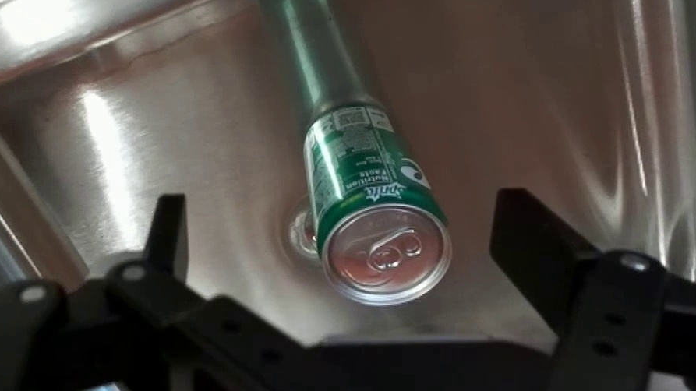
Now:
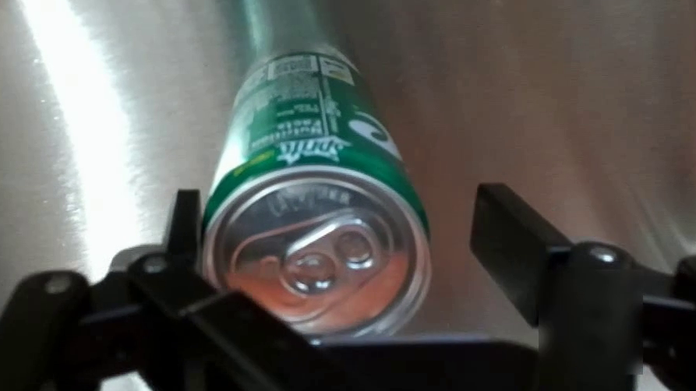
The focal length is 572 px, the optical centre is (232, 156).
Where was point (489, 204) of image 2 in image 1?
on the gripper
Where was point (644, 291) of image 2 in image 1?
on the gripper
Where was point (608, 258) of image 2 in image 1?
on the gripper
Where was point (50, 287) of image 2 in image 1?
on the gripper
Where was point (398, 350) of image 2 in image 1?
on the gripper
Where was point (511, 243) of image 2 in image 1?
on the gripper
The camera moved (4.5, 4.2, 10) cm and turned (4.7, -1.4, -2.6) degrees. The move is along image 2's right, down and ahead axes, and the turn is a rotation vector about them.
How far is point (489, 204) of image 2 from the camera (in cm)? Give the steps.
Same point in image 1: it moves with the camera, so can't triangulate
Estimated depth ≈ 15.3 cm
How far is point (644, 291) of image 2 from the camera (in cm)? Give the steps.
Same point in image 1: it moves with the camera, so can't triangulate
Estimated depth ≈ 11.3 cm
